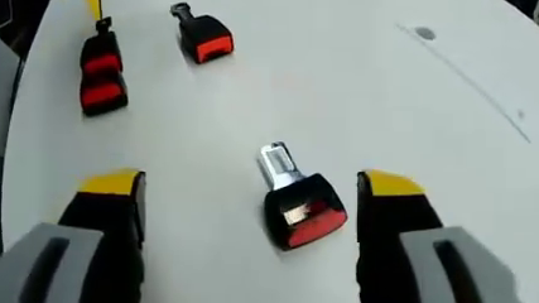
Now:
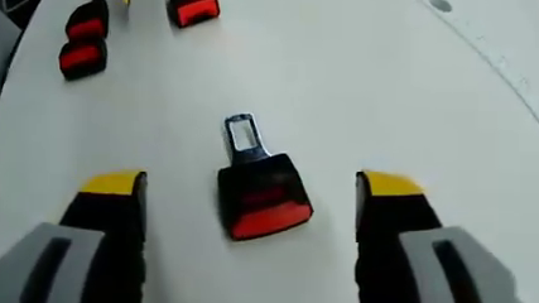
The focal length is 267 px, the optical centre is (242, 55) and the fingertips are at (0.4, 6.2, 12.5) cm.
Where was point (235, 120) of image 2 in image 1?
[268, 148]
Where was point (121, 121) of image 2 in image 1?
[155, 155]
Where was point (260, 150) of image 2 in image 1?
[297, 172]
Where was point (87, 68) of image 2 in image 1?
[109, 105]
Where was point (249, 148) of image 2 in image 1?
[286, 171]
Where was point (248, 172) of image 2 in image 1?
[290, 191]
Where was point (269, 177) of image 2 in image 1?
[309, 194]
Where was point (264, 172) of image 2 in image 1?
[304, 190]
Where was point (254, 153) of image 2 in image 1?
[291, 175]
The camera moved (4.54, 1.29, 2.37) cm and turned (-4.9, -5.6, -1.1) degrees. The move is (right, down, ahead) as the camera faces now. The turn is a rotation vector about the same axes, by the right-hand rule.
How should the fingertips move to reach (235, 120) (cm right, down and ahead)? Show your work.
In image 1: (268, 148)
Lens distortion: small
With the camera's turn undone = (268, 148) rotated by (4.9, 5.6, 1.1) degrees = (292, 125)
Parallax in x = 292 - 235 = 57 px
Pixels from centre = 292 - 242 = 50 px
Depth = (focal length * move right - pixels from centre * move ahead) / parallax = (267 * 4.54 - 50 * 2.37) / 57 = (1212.18 - 118.5) / 57 = 1093.68 / 57 = 19.2 cm
Right of the camera ~ -0.5 cm
Down from the camera ~ 4.8 cm
From the fingertips = (right, down, depth) - fingertips = (-0.5, 4.8, 19.2) - (0.4, 6.2, 12.5) = (-0.9, -1.4, 6.7) cm
Between the fingers? no
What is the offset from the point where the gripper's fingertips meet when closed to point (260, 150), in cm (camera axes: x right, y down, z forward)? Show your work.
In image 1: (297, 172)
Lens distortion: large, but it has little effect on this depth
With the camera's turn undone = (297, 172) rotated by (4.9, 5.6, 1.1) degrees = (320, 149)
Parallax in x = 320 - 260 = 60 px
Pixels from centre = 320 - 242 = 78 px
Depth = (focal length * move right - pixels from centre * move ahead) / parallax = (267 * 4.54 - 78 * 2.37) / 60 = (1212.18 - 184.86) / 60 = 1027.32 / 60 = 17.1 cm
Right of the camera ~ 1.2 cm
Down from the camera ~ 6.4 cm
From the fingertips = (right, down, depth) - fingertips = (1.2, 6.4, 17.1) - (0.4, 6.2, 12.5) = (0.8, 0.2, 4.6) cm
Between the fingers? no
